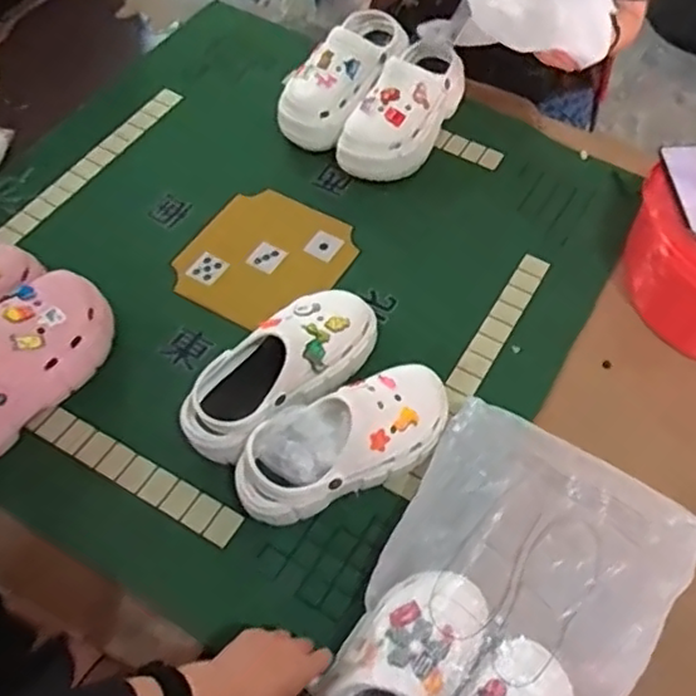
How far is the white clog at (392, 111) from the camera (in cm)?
107.5
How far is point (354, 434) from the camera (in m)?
0.74
